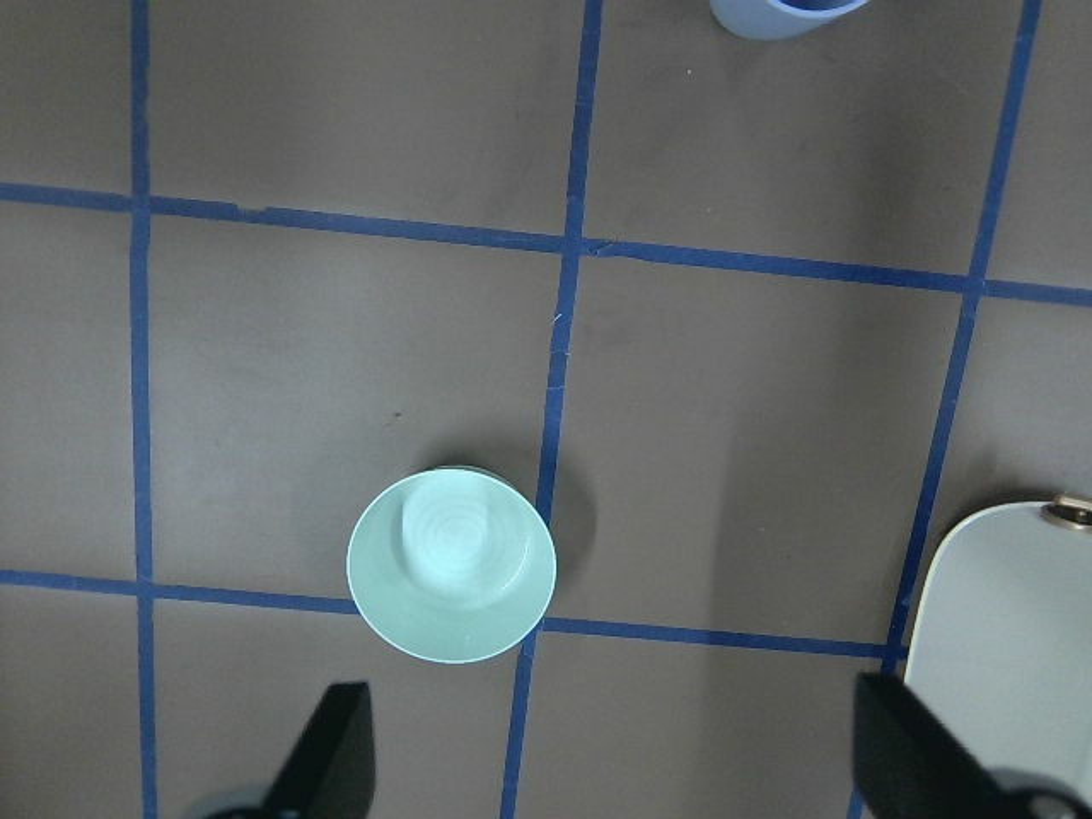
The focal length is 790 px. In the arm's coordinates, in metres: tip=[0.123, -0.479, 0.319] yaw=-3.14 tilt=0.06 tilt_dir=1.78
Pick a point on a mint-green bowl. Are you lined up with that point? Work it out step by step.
Mint-green bowl: at (449, 563)
Going straight down, the gripper lands at: (564, 415)
Error right in the picture ≈ -0.073 m
Error up in the picture ≈ -0.094 m
Picture right, in the arm's axes = (cos(yaw), sin(yaw)) = (cos(-3.14), sin(-3.14)) = (-1.000, -0.002)
Picture up, in the arm's axes = (-sin(yaw), cos(yaw)) = (0.002, -1.000)
Move = error right · picture right + error up · picture up = -0.073 · (-1.000, -0.002) + (-0.094) · (0.002, -1.000) = (0.073, 0.094) m
Goal = tip + move = (0.123, -0.479) + (0.073, 0.094) = (0.196, -0.385) m
Distance to move = √(0.073² + 0.094²) = 0.119 m
Lined up (within 0.02 m)? 0.119 ≥ 0.02, so no
